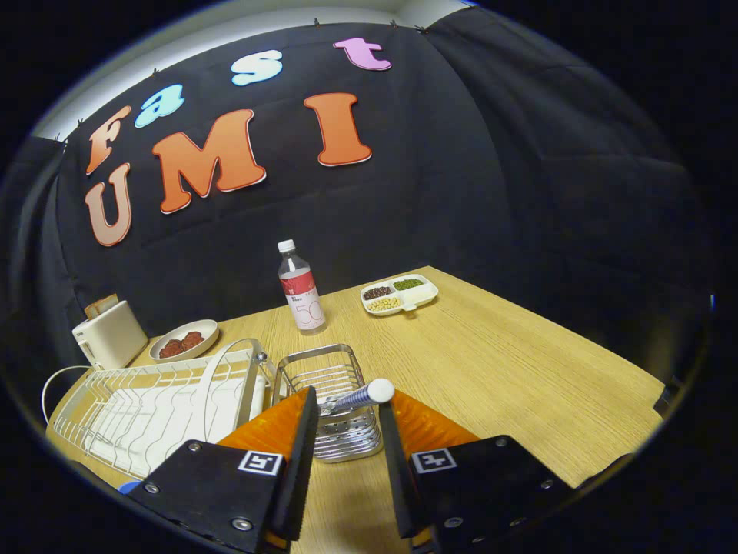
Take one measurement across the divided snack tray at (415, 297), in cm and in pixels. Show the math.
Actual size ≈ 16.0 cm
Opposite edges: (363, 304), (435, 285)
Size in the image = √((435 − 363)² + (304 − 285)²) = 74 px
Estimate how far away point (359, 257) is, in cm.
73.5
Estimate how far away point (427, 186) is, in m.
0.682
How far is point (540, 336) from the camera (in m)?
0.282
